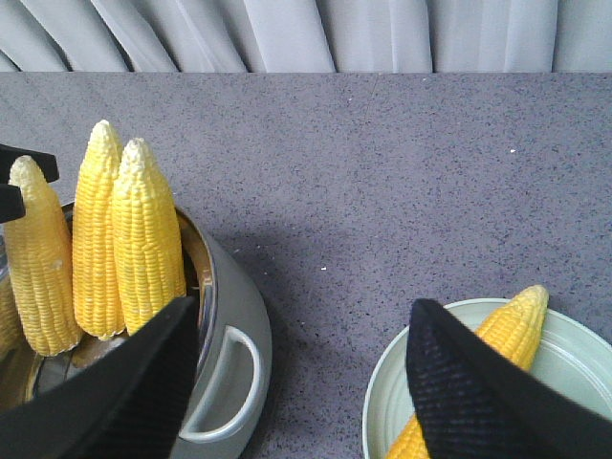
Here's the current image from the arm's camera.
**Question:** As the camera sees it, are both 'the gripper isn't left of the cob' and 'the cob isn't right of the gripper' true?
1. no 2. yes
**Answer:** 2

**Question:** Does the cob fall inside the left half of the frame?
1. no 2. yes
**Answer:** 2

